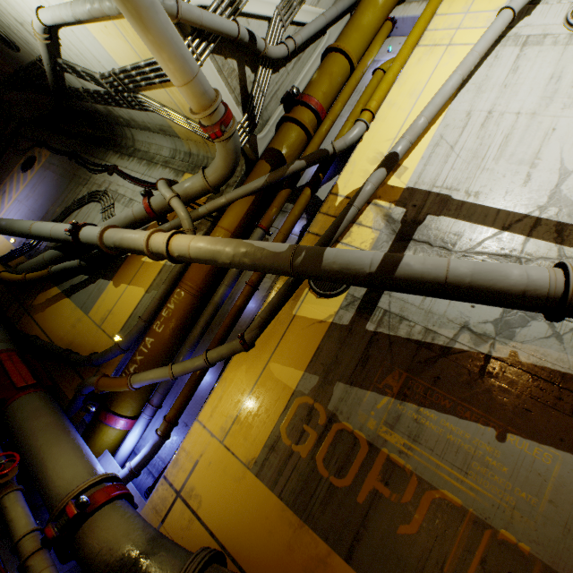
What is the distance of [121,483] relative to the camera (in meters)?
4.34

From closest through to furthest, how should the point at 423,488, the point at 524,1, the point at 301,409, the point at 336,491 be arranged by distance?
the point at 423,488 → the point at 336,491 → the point at 301,409 → the point at 524,1

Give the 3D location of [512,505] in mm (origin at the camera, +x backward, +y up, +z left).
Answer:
(-3285, -2510, -2592)

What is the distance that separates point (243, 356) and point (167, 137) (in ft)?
22.1

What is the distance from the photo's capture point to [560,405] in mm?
3441

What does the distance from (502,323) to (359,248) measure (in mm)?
2370

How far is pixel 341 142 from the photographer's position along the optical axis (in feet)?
18.5

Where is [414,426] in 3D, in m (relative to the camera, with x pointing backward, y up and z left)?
(-3.89, -1.90, -1.74)

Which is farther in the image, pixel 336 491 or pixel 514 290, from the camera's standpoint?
pixel 336 491

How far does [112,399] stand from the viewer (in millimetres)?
5613

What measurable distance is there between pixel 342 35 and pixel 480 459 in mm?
9031

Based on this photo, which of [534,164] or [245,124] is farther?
[245,124]

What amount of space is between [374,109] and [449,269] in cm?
412

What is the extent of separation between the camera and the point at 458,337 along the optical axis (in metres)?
4.08

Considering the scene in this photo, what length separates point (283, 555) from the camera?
3.91 meters

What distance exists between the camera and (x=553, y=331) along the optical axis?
3711 mm

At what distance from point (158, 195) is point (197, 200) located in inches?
35.3

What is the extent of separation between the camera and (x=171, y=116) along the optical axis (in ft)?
22.0

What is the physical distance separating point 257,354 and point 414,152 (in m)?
4.78

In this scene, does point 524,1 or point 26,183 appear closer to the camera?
point 524,1

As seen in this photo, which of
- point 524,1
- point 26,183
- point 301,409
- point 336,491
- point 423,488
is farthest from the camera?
point 26,183

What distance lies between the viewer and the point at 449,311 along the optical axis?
13.9 ft

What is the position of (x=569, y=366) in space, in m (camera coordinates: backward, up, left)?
(-3.53, -0.99, -3.49)
